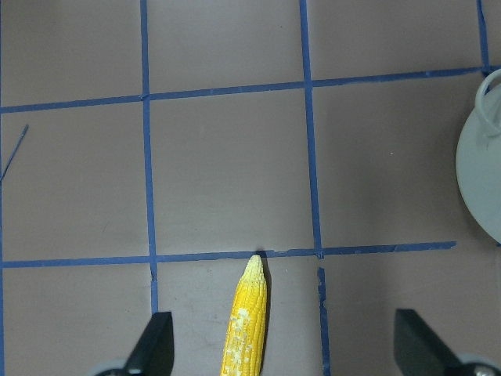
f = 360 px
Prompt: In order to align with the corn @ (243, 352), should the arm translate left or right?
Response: left

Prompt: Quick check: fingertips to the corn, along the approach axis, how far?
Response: approximately 29.0 cm

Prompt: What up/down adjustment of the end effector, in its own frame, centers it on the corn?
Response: down 18.5 cm

